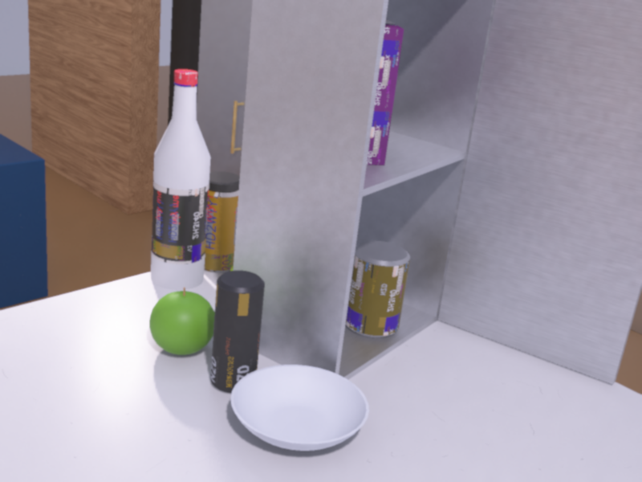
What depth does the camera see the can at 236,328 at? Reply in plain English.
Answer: 89.8 centimeters or so.
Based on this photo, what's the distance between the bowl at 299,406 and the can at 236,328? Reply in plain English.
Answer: Estimated: 11.5 centimeters.
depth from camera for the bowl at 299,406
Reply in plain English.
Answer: I'd estimate 91.7 centimeters.
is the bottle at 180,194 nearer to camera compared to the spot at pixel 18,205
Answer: yes
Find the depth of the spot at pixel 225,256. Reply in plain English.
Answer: It's about 121.3 centimeters away.
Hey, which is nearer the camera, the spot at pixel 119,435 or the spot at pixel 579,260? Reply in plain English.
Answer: The spot at pixel 119,435.
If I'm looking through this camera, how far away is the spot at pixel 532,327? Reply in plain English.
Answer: About 107.8 centimeters.
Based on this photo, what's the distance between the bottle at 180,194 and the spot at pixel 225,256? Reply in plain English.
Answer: The distance is about 14.6 centimeters.
